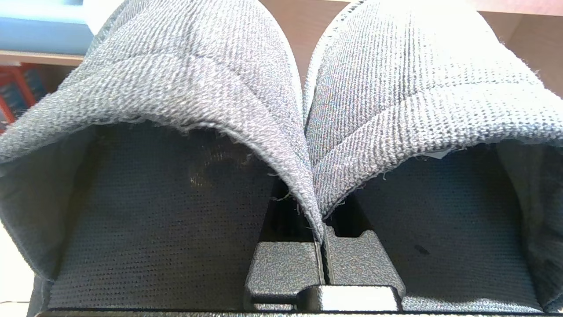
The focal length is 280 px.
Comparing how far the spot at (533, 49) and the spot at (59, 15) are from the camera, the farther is the spot at (533, 49).
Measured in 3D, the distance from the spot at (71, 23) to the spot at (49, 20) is 5.3 centimetres.
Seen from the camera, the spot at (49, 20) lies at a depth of 69.9 centimetres.
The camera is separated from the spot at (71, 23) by 70.0 centimetres.
